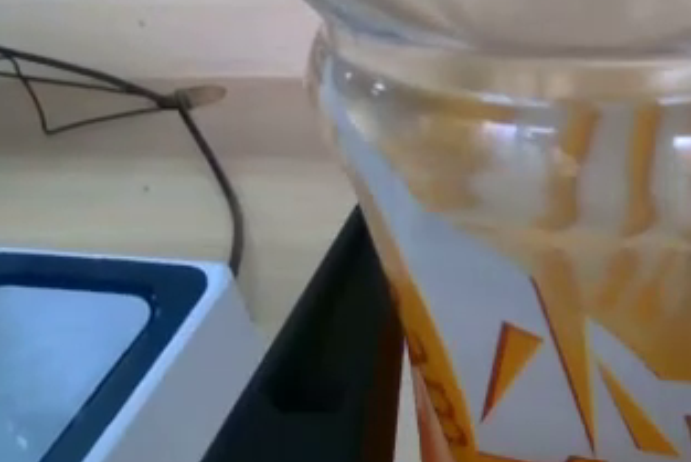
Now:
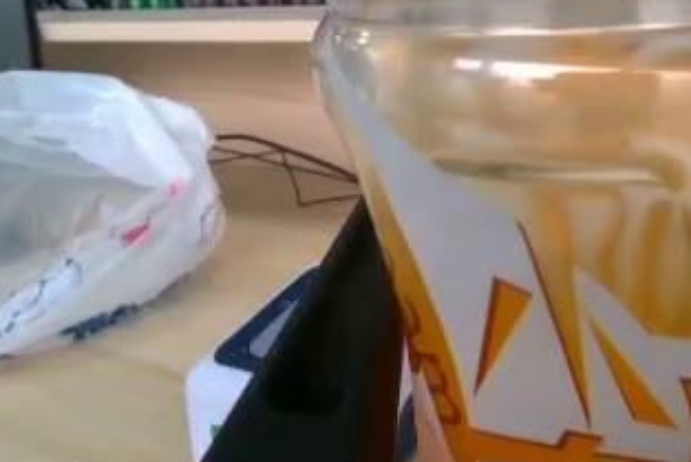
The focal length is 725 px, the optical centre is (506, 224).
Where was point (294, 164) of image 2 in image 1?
[34, 75]
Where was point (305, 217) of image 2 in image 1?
[59, 153]
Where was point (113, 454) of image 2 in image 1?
out of view
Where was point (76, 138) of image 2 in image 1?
out of view
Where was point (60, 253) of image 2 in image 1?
out of view
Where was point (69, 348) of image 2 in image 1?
out of view
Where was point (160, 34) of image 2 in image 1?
out of view
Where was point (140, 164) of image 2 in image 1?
out of view
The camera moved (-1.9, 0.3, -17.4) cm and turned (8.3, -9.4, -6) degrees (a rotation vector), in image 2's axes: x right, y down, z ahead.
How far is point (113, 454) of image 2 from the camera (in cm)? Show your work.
Same point in image 1: out of view, so can't triangulate
Estimated depth ≈ 37.9 cm
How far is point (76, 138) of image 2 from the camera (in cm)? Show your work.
Same point in image 1: out of view, so can't triangulate
Estimated depth ≈ 61.4 cm
